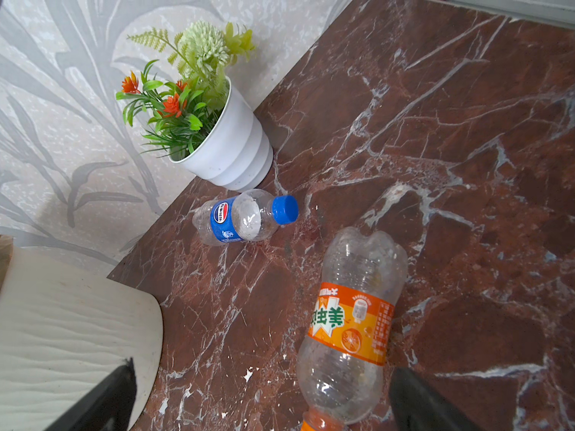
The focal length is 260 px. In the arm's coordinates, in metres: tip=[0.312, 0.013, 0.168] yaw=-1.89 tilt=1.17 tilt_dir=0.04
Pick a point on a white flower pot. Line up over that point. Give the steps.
White flower pot: pixel (231, 159)
Where the gripper would land: (371, 390)
Error right in the image ≈ -0.110 m
Error up in the image ≈ 0.249 m
Image right, in the arm's axes = (cos(yaw), sin(yaw)) = (cos(-1.89), sin(-1.89)) = (-0.314, -0.949)
Image up, in the arm's axes = (-sin(yaw), cos(yaw)) = (0.949, -0.314)
Move = error right × image right + error up × image up = -0.110 × (-0.314, -0.949) + 0.249 × (0.949, -0.314) = (0.271, 0.026) m
Target = tip + move = (0.312, 0.013) + (0.271, 0.026) = (0.583, 0.039) m
Distance to move = √(0.271² + 0.026²) = 0.272 m
Already lined up (within 0.02 m)? 0.272 ≥ 0.02, so no
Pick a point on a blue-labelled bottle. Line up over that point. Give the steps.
Blue-labelled bottle: pixel (246, 217)
Where the gripper would land: (371, 390)
Error right in the image ≈ -0.102 m
Error up in the image ≈ 0.173 m
Image right, in the arm's axes = (cos(yaw), sin(yaw)) = (cos(-1.89), sin(-1.89)) = (-0.314, -0.949)
Image up, in the arm's axes = (-sin(yaw), cos(yaw)) = (0.949, -0.314)
Move = error right × image right + error up × image up = -0.102 × (-0.314, -0.949) + 0.173 × (0.949, -0.314) = (0.196, 0.042) m
Target = tip + move = (0.312, 0.013) + (0.196, 0.042) = (0.508, 0.055) m
Distance to move = √(0.196² + 0.042²) = 0.200 m
Already lined up (within 0.02 m)? 0.200 ≥ 0.02, so no
